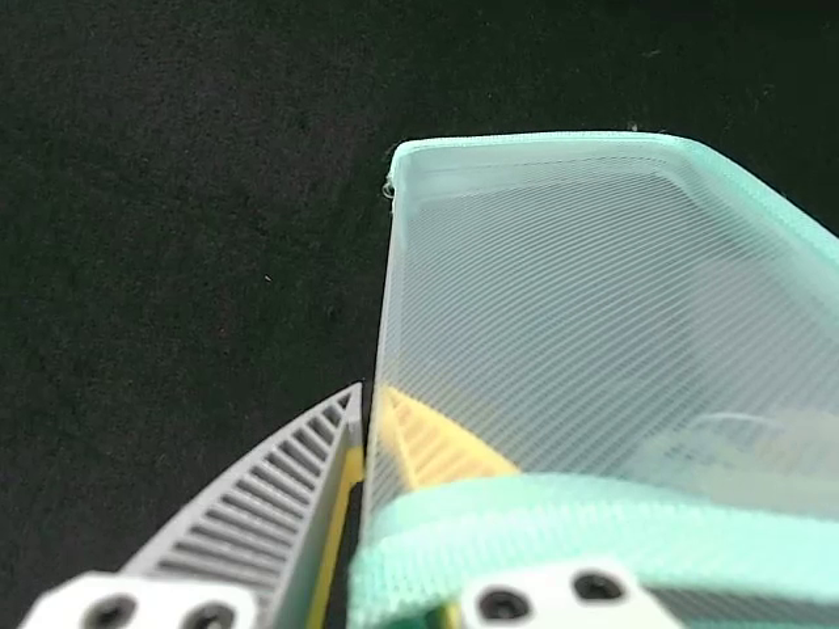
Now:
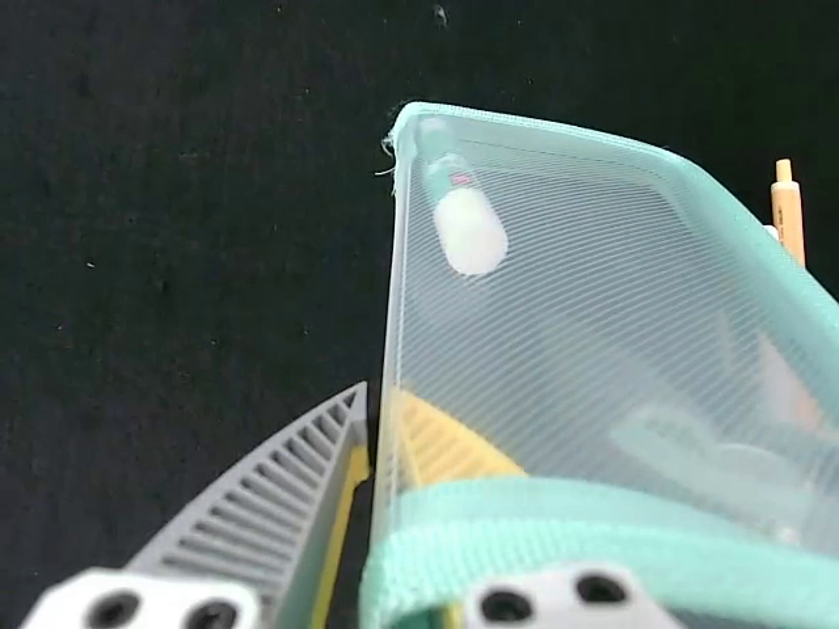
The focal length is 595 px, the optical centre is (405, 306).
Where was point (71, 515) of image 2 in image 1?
[167, 483]
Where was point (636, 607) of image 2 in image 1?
on the gripper
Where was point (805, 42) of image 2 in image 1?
out of view
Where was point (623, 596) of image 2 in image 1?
on the gripper
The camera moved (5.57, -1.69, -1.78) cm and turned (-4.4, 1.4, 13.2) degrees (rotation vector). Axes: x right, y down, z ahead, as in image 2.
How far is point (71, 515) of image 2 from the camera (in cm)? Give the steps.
Same point in image 1: (167, 483)
Lens distortion: small
Corrected for the turn = (167, 483) rotated by (4.4, -1.4, -13.2) degrees = (197, 486)
Parallax in x = 197 - 71 = 126 px
Pixels from centre = 197 - 405 = -208 px
Depth = (focal length * move right - pixels from centre * move ahead) / parallax = (595 * 5.57 - (-208) * (-1.78)) / 126 = (3314.15 - 370.24) / 126 = 2943.91 / 126 = 23.4 cm
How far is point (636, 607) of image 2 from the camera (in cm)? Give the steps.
Same point in image 1: it moves with the camera, so can't triangulate
Estimated depth ≈ 6.7 cm
